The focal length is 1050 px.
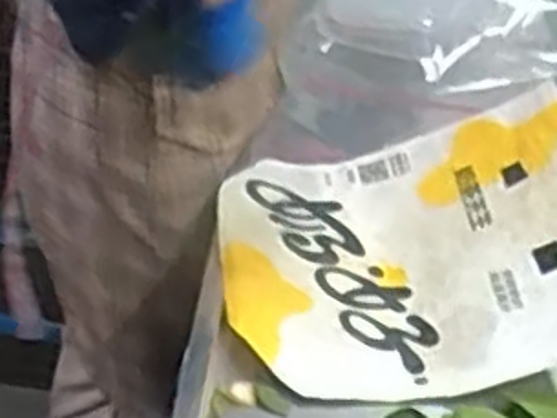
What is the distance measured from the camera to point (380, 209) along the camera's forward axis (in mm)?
894

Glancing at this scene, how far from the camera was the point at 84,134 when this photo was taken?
85.6 centimetres

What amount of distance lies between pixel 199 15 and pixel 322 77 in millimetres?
405

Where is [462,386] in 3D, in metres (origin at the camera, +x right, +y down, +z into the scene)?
(0.132, 0.127, 0.764)

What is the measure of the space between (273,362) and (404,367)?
0.099 meters

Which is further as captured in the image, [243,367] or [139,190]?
[139,190]

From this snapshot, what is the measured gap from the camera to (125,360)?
1013 millimetres

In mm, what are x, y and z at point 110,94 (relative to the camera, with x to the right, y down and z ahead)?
(-135, -93, 837)

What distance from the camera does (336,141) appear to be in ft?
3.301

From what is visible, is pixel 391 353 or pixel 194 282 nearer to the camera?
pixel 391 353

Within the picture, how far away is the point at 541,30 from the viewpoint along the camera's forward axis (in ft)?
3.684

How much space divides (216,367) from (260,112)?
0.252 meters

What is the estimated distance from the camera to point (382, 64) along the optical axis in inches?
42.42

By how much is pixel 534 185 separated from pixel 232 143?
245 millimetres

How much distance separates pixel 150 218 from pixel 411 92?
321mm

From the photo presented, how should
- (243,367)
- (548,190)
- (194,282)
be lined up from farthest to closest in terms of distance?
(194,282), (548,190), (243,367)

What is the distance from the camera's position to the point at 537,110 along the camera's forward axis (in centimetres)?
87.5

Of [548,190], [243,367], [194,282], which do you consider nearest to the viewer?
[243,367]

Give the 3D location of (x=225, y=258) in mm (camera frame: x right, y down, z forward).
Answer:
(-42, 39, 824)

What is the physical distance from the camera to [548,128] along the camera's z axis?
33.90 inches

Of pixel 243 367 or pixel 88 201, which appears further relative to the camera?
pixel 88 201

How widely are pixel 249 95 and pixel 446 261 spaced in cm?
21.8

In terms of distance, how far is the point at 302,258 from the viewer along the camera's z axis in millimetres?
848
